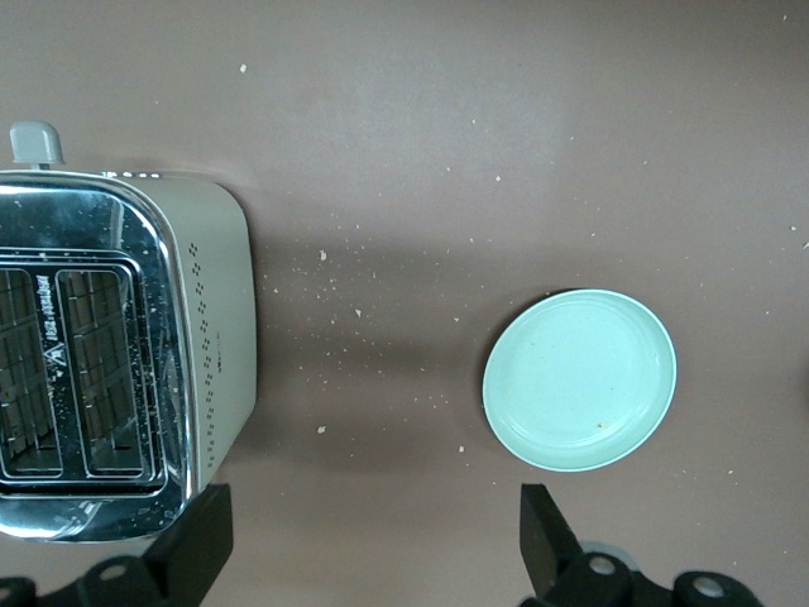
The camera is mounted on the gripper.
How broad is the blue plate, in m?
Approx. 0.201 metres.
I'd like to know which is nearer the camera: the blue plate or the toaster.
The toaster.
